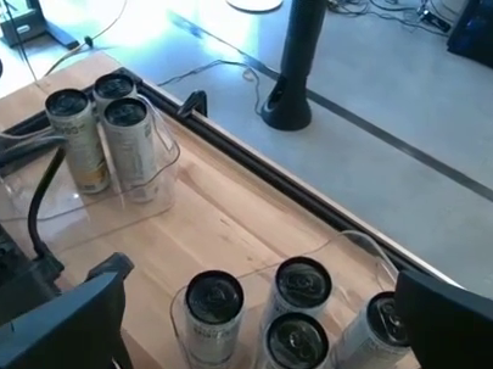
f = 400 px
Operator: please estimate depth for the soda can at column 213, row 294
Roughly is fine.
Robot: around 361mm
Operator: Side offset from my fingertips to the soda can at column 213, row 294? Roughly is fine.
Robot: left: 23mm
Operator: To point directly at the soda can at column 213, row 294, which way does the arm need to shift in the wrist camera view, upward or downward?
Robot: down
